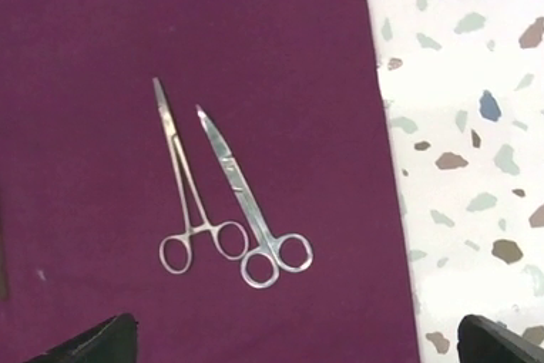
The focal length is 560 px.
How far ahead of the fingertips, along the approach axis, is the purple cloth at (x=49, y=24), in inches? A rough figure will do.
12 inches
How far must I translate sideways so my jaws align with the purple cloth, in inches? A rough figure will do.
left 7 inches
